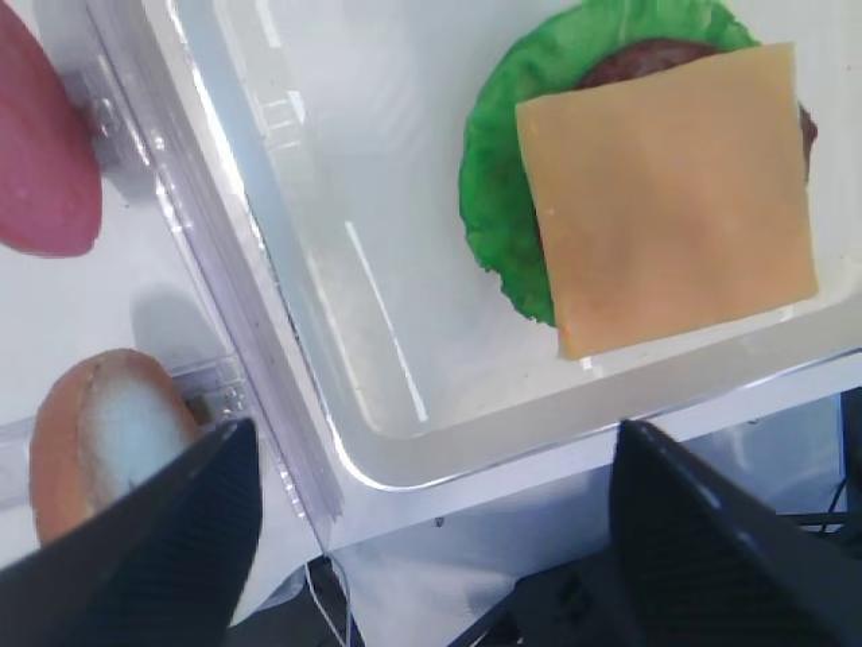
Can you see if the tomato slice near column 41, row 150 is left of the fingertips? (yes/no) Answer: yes
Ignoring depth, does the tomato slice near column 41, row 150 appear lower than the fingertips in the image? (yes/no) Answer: no
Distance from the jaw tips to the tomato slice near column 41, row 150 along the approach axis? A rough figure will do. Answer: 8 cm
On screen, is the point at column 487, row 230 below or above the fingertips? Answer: above
